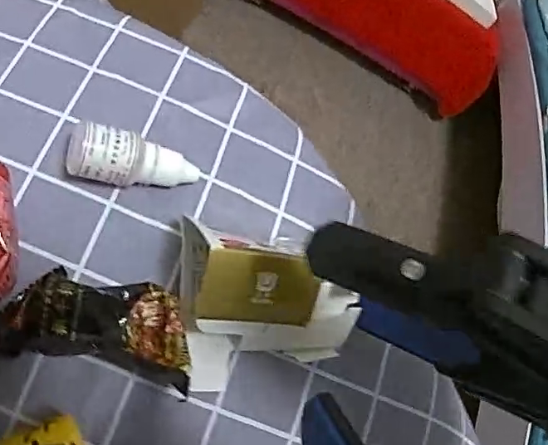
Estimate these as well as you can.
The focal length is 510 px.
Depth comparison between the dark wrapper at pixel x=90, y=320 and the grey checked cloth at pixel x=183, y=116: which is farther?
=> The grey checked cloth.
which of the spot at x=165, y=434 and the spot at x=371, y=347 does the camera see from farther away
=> The spot at x=371, y=347.
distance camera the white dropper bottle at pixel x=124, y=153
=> About 20.7 centimeters.
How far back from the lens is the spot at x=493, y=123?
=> About 165.1 centimeters.
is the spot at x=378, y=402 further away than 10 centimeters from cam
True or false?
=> True.
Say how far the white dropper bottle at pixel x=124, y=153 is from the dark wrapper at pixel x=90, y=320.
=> About 7.2 centimeters.
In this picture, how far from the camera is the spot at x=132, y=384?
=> About 19.5 centimeters.
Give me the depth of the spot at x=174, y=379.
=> About 18.8 centimeters.
